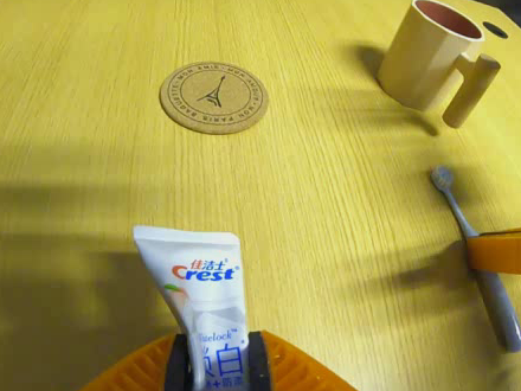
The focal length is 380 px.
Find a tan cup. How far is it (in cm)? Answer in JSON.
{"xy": [439, 38], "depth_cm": 26.6}
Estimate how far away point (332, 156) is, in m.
0.30
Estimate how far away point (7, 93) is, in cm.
30.1
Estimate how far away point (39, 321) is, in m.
0.19
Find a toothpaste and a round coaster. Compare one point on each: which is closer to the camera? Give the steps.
Toothpaste: pixel (192, 261), depth ≈ 13.1 cm
Round coaster: pixel (213, 97), depth ≈ 31.9 cm
Depths: 13.1 < 31.9
Closer: toothpaste
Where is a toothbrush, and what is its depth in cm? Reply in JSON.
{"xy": [491, 290], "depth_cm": 21.7}
